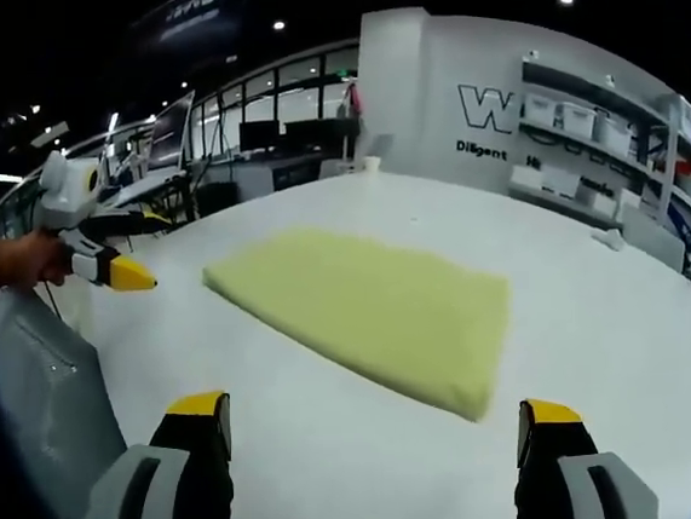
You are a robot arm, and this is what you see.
1. I wonder if the spot at pixel (212,140) is further away from the camera than the spot at pixel (412,174). (Y/N)
Y
2. Camera-wise, the spot at pixel (286,121) or the spot at pixel (472,84), which is closer?
The spot at pixel (472,84)
3. Tell me the distance from the camera to the spot at pixel (368,304).
0.27 metres
4. Can you measure the spot at pixel (368,304) to the spot at pixel (212,140)?
6.58 metres
5. Straight-line distance, the spot at pixel (472,84) to the spot at pixel (412,174)?
1.25 metres
6. How far does the spot at pixel (436,114) lie from the point of view of this shot?
2.27 metres
